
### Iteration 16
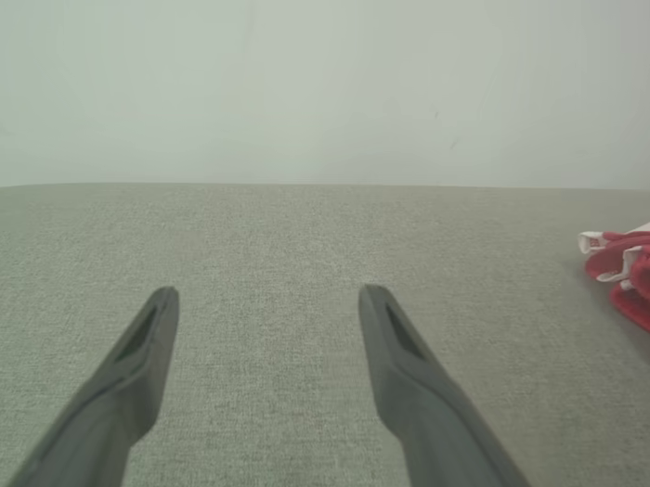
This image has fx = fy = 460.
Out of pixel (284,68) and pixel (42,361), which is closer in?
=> Pixel (42,361).
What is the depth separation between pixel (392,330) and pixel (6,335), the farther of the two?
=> 13.1 centimetres.
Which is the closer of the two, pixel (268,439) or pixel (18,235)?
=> Pixel (268,439).
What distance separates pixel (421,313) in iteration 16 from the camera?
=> 26.5 centimetres.

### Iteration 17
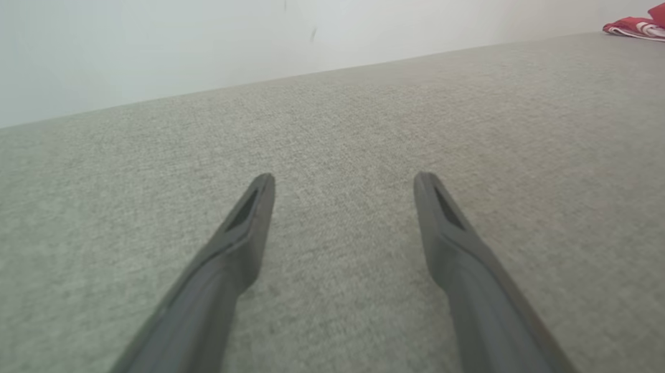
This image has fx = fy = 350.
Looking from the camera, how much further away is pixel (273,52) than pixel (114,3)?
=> 9.5 centimetres.

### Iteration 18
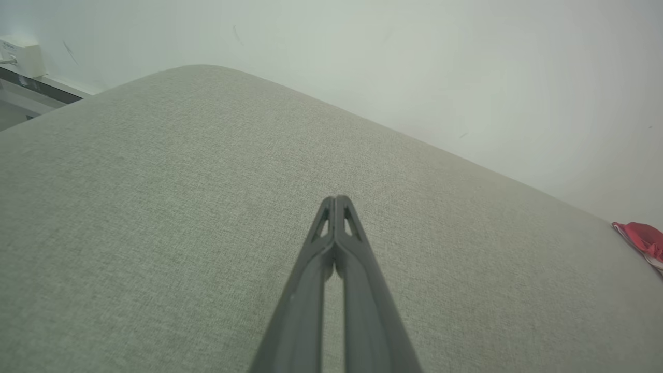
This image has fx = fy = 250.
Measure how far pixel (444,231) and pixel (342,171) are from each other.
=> 12.6 centimetres.

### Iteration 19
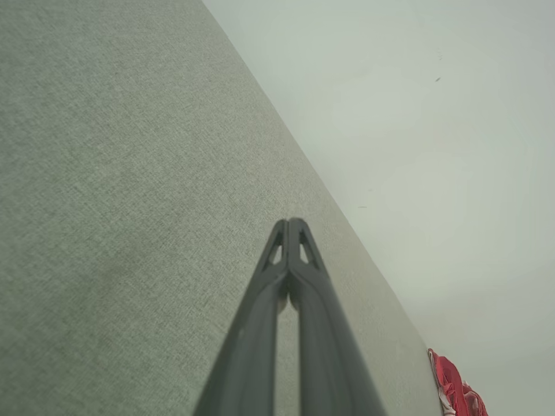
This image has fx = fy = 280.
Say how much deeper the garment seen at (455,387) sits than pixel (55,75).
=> 37.4 centimetres.
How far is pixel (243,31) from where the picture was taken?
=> 54.2 centimetres.
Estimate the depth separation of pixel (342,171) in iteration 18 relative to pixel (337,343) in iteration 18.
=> 12.4 centimetres.
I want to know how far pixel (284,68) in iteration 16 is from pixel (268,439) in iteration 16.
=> 47.4 centimetres.
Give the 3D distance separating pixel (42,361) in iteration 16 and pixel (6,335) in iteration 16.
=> 3.5 centimetres.
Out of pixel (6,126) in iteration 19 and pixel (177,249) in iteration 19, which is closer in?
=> Pixel (6,126) in iteration 19.
